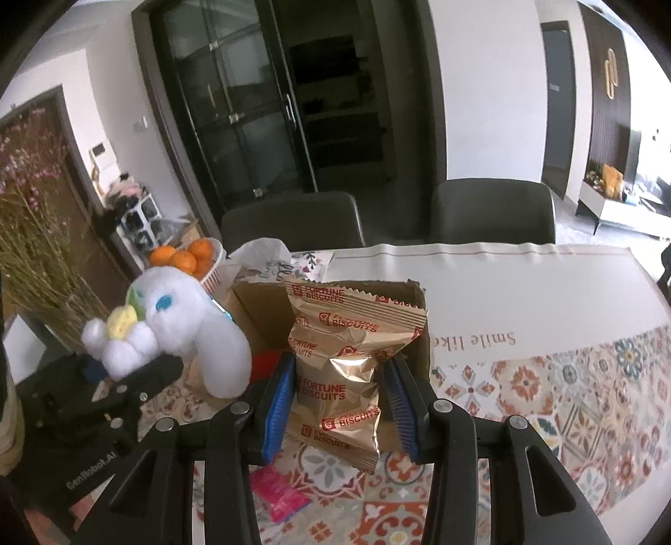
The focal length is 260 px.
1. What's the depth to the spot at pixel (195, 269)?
The depth is 52.2 cm.
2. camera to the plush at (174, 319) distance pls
Close to 12.2 cm.
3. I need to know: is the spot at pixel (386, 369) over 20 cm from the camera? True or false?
False
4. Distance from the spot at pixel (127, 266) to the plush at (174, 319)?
The distance is about 205.1 cm.
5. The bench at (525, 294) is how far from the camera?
Maybe 39.3 cm.
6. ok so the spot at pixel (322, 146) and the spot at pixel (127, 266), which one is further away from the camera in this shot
I'd go with the spot at pixel (322, 146).
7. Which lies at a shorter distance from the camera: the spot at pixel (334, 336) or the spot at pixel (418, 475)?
The spot at pixel (334, 336) is closer.
